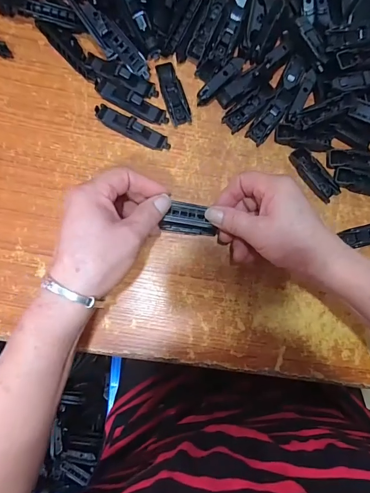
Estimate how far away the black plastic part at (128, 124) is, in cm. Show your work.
Edge pixels: (94, 109), (170, 147)
True span ≈ 8.8 cm
Apparent span = √((170 − 94)² + (147 − 109)²) = 85 px
Focal length ≈ 350 px
Depth = focal length × true span / apparent span = 350 × 8.8 / 85 = 36.2 cm
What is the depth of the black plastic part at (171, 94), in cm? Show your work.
Edge pixels: (162, 63), (184, 124)
True span ≈ 7.0 cm
Apparent span = √((184 − 162)² + (124 − 63)²) = 65 px
Depth = focal length × true span / apparent span = 350 × 7.0 / 65 = 37.7 cm
